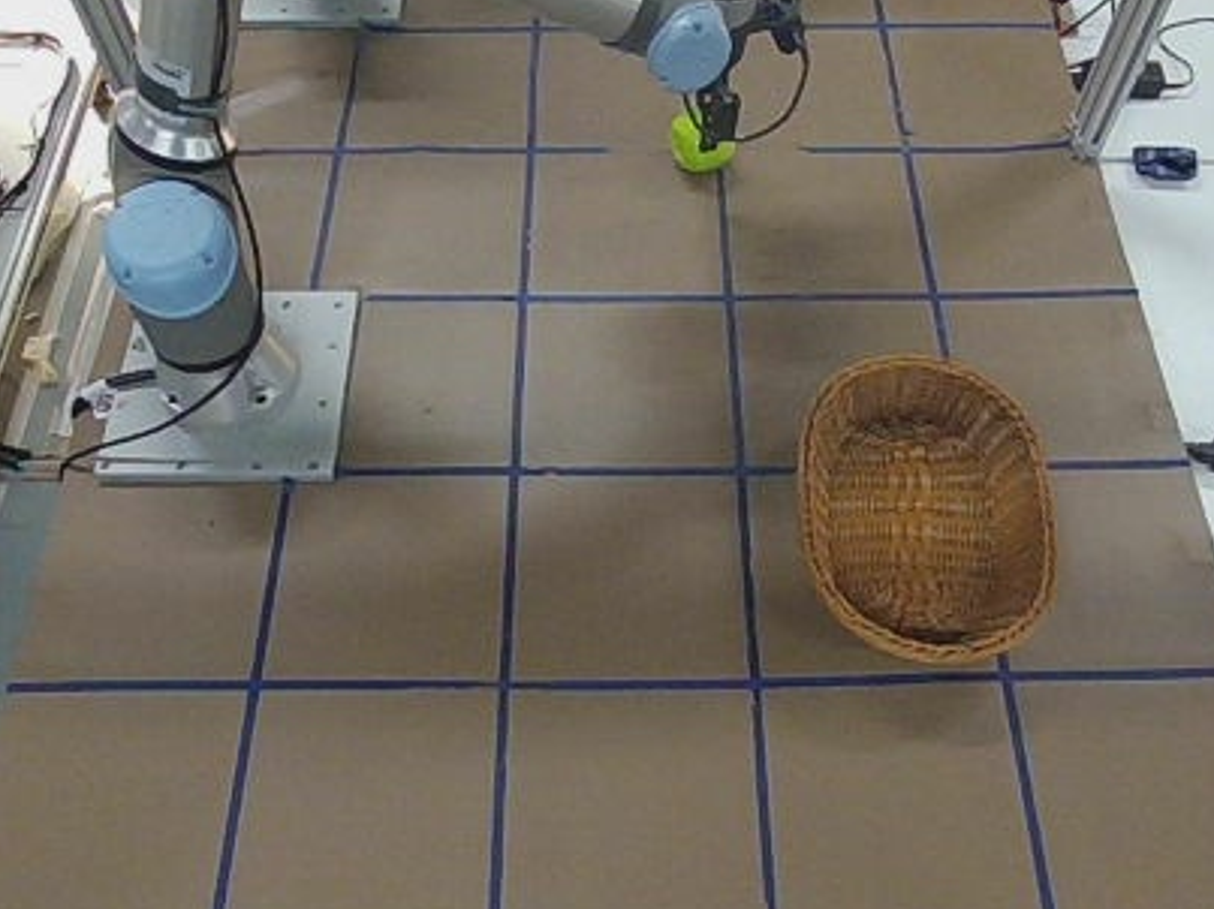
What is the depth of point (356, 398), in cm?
123.2
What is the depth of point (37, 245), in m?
2.259
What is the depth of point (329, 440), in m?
1.191
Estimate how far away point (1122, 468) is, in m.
1.177
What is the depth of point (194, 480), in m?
1.177
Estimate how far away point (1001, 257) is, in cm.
133.0
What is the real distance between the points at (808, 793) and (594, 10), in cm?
70.4
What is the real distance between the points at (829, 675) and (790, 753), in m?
0.089
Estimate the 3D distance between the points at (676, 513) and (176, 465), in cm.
53.1
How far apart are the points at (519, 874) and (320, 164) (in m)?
0.926
